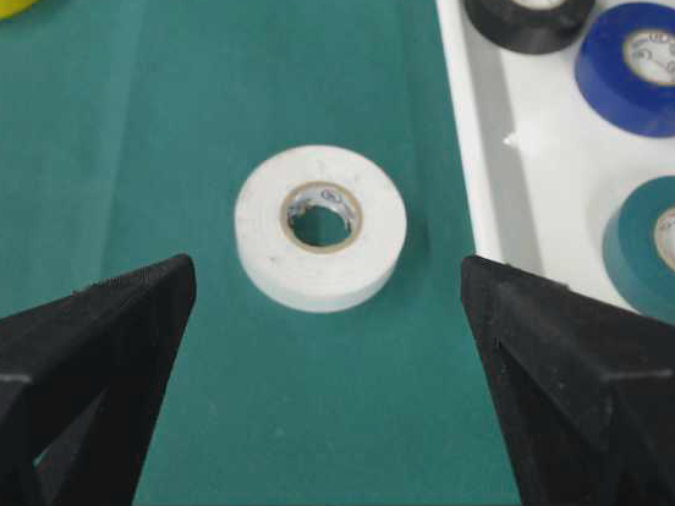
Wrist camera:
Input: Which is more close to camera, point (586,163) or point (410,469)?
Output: point (410,469)
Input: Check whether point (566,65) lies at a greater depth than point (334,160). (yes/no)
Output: yes
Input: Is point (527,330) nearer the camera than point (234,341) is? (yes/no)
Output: yes
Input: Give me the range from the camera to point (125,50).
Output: around 39.4 cm
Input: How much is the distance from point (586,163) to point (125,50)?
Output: around 23.4 cm
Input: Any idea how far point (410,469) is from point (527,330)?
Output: around 21.3 cm
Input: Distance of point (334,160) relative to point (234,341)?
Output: around 9.2 cm
